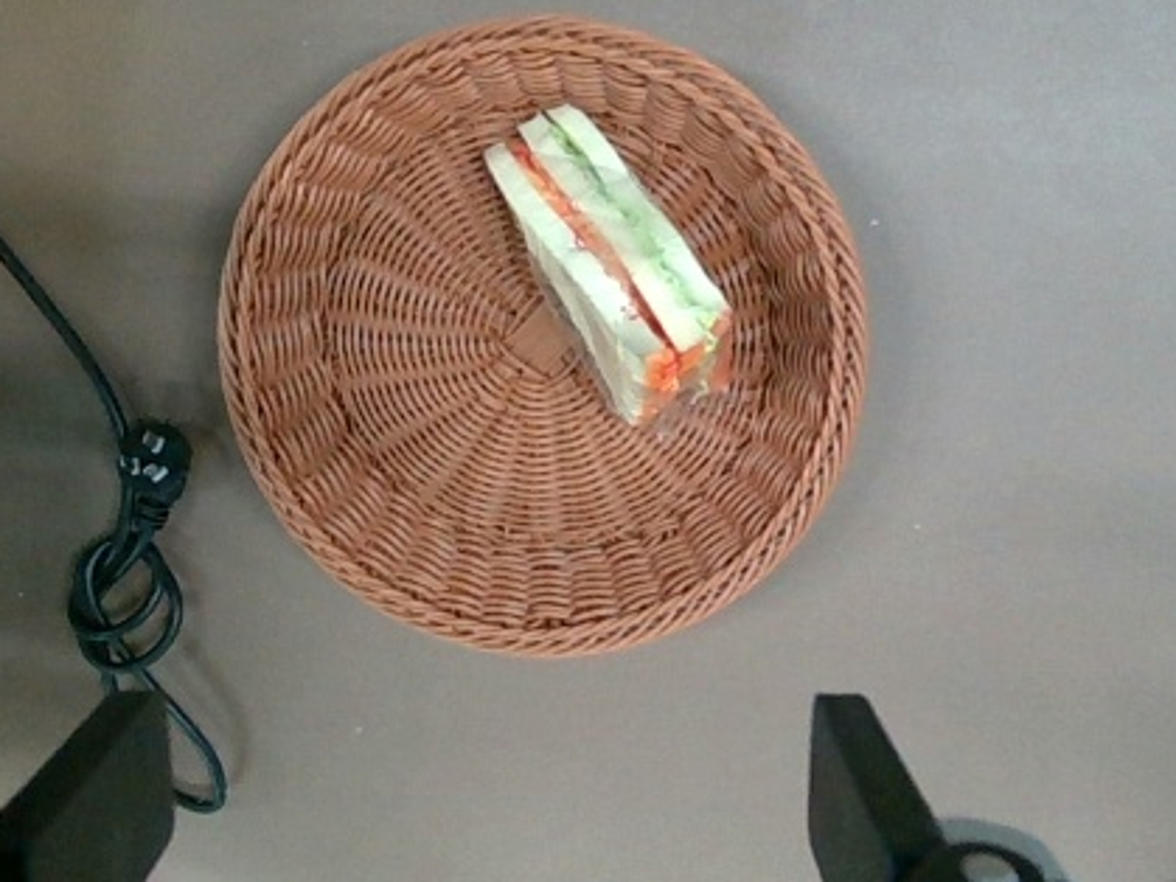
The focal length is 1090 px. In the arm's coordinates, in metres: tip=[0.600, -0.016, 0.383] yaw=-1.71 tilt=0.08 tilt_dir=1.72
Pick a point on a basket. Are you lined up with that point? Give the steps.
Basket: pixel (377, 487)
Where the gripper would land: (602, 354)
Error right in the picture ≈ -0.118 m
Error up in the picture ≈ -0.082 m
Picture right, in the arm's axes = (cos(yaw), sin(yaw)) = (cos(-1.71), sin(-1.71)) = (-0.139, -0.990)
Picture up, in the arm's axes = (-sin(yaw), cos(yaw)) = (0.990, -0.139)
Move = error right * picture right + error up * picture up = -0.118 * (-0.139, -0.990) + (-0.082) * (0.990, -0.139) = (-0.065, 0.128) m
New position = tip + move = (0.600, -0.016) + (-0.065, 0.128) = (0.535, 0.112) m
Length of the move = sqrt((-0.065)^2 + 0.128^2) = 0.144 m
Lined up (within 0.02 m)? 0.144 >= 0.02, so no
